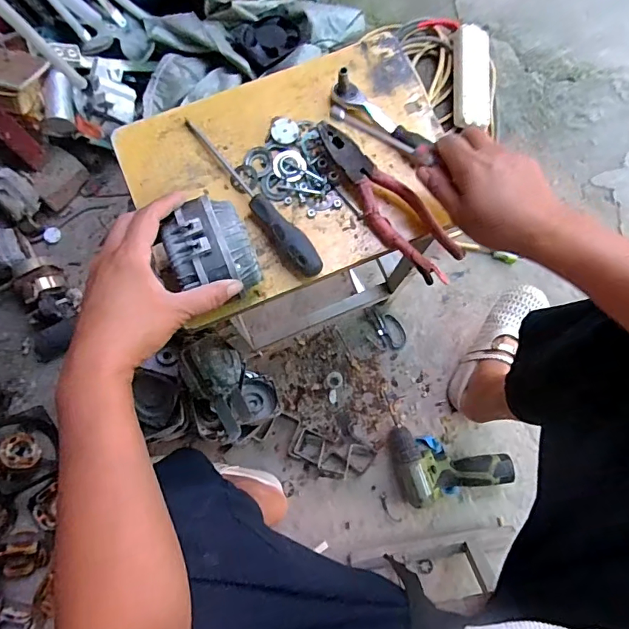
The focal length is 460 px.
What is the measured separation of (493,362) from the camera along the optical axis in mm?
777

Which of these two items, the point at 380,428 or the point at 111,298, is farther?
the point at 380,428

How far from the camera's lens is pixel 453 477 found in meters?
0.804

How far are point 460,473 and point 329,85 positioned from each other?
0.657m

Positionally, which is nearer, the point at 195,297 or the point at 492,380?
the point at 195,297

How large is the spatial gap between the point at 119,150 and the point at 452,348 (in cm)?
68.5

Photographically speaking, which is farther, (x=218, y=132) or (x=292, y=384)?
(x=292, y=384)

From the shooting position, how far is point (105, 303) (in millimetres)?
330

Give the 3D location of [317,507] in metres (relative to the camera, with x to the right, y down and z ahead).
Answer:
(0.006, 0.346, 0.815)

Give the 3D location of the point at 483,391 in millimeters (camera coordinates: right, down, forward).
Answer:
(287, 130, 774)

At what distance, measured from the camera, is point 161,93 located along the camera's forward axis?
2.936 ft

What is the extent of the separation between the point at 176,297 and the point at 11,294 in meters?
0.686

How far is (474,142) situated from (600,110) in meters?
0.843

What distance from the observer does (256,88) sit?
49.6 centimetres

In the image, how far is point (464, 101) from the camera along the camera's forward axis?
96.1 cm

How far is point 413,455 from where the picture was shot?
31.17 inches

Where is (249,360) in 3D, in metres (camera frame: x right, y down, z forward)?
(-0.123, 0.088, 0.869)

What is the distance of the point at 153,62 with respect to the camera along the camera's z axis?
913 millimetres

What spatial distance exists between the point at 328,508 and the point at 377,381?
244mm

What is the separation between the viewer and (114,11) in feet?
2.946

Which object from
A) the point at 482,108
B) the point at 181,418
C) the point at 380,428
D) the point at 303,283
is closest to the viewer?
the point at 303,283

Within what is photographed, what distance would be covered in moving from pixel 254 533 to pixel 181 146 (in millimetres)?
400

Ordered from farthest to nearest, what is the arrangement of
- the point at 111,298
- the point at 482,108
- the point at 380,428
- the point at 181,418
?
the point at 482,108 > the point at 380,428 > the point at 181,418 > the point at 111,298
